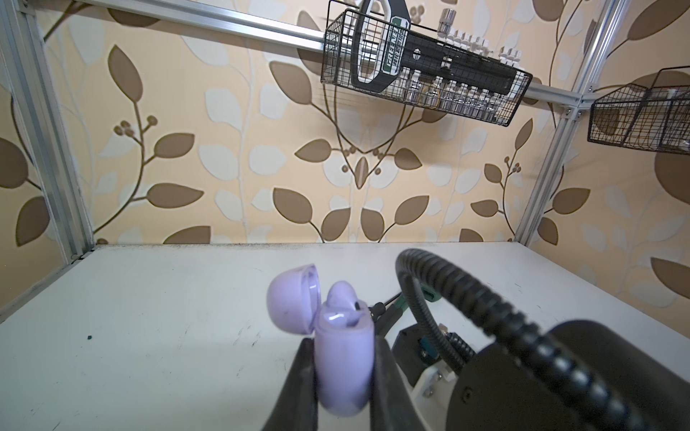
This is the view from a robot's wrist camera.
> I'm trying to tell which is farther from the camera, the spot at pixel 378,76 or the spot at pixel 472,191.
A) the spot at pixel 472,191 B) the spot at pixel 378,76
A
> Find the depth of the open lilac case seen at 343,376.
A) 7.2 cm B) 3.6 cm
A
> is the camera less than 100 cm away from the spot at pixel 63,183
A) No B) Yes
B
> How far apart are the open lilac case seen at 343,376 and the spot at pixel 103,360 in real space, point to point?
A) 19.8 cm B) 37.7 cm
B
> What's the distance to the spot at pixel 182,367 from the camera position?
A) 19.3 cm B) 8.6 cm C) 12.9 cm D) 29.0 cm
D
> Depth ordering question: the spot at pixel 146,139 in front of the spot at pixel 322,328 relative to the camera?
A) Yes B) No
B
> Please report the distance between the lens and the spot at pixel 103,360.
A) 28.7 cm B) 13.3 cm C) 6.2 cm D) 2.9 cm
A
> How far is the spot at pixel 322,328 located from the spot at pixel 146,139?
A) 58.5 cm B) 118.0 cm
A
